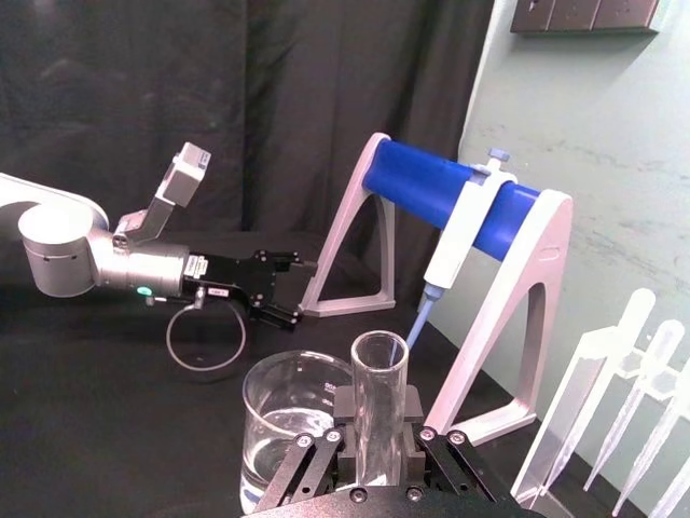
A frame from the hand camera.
The point at <433, 84> is at a depth of 35.8 inches.
Between the point at <518, 22> and the point at <129, 266>, the object deeper in the scene is the point at <518, 22>.
The distance between the lens and the point at <554, 423> is 13.7 inches.
